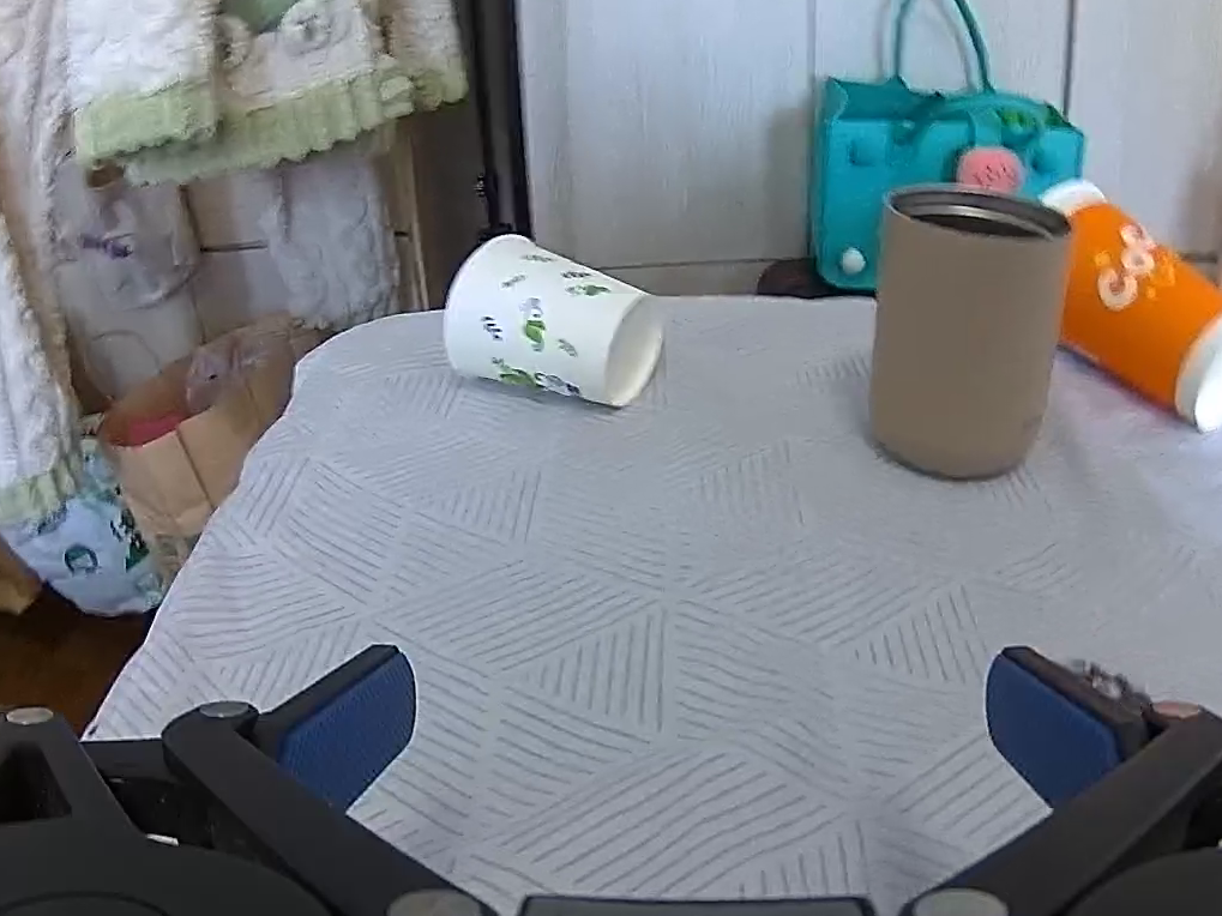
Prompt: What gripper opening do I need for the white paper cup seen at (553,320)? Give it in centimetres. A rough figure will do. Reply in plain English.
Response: 6 centimeters or so.

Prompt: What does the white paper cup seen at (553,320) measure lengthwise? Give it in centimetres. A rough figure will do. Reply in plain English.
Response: I'd guess 10 centimeters.

